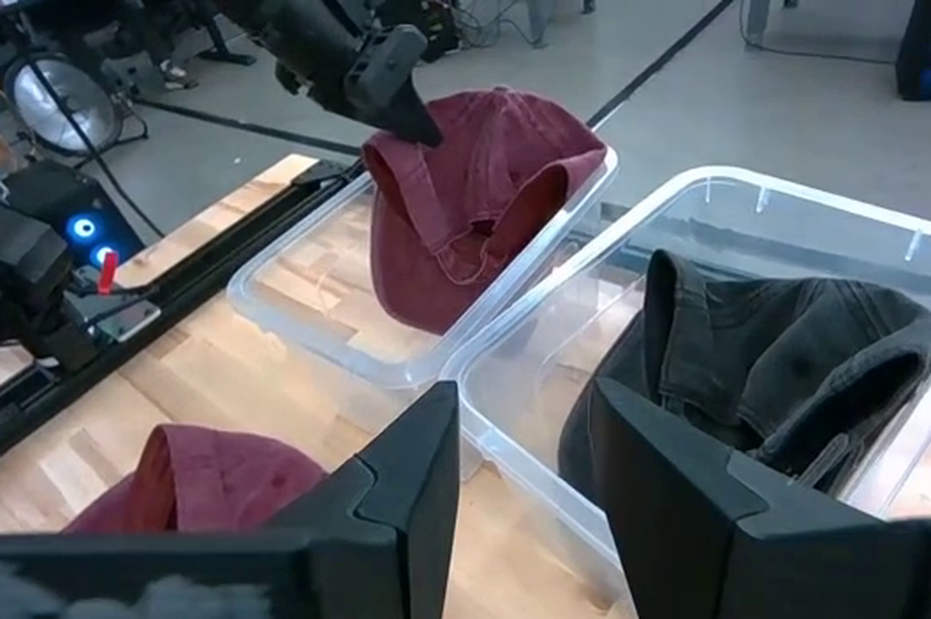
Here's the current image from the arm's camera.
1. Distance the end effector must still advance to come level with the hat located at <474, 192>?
37.3 cm.
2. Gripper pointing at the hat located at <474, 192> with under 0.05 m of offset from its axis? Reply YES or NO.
YES.
